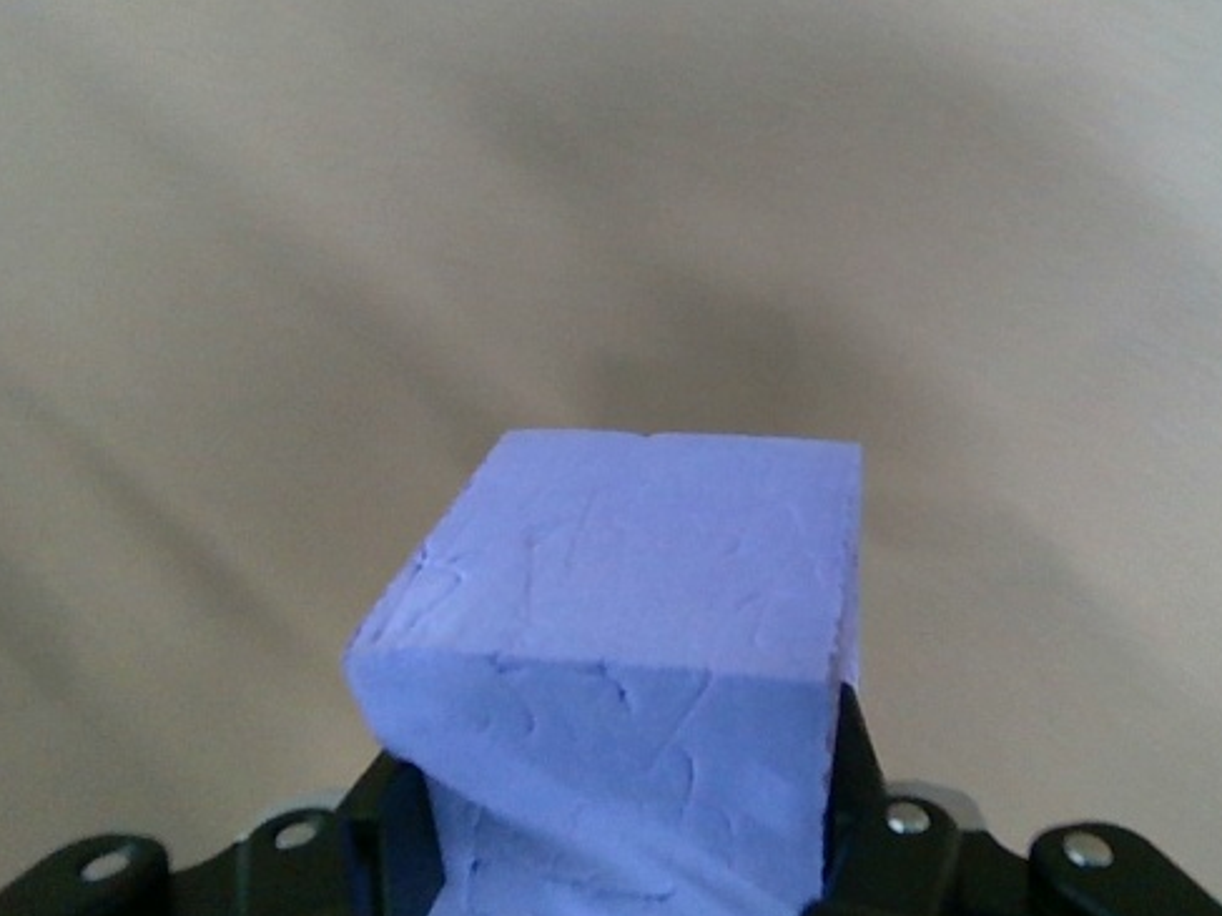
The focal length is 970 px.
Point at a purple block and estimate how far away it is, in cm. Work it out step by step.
Position in the image: (605, 661)
Endpoints: (356, 696), (833, 704)
Apparent size = √((833 − 356)² + (704 − 696)²) = 477 px
Physical size ≈ 6.0 cm
Distance from the camera = focal length × physical size ÷ apparent size = 970 × 6.0 ÷ 477 = 12.2 cm
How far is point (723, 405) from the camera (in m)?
0.23
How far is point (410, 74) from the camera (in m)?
0.24
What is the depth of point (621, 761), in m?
0.12
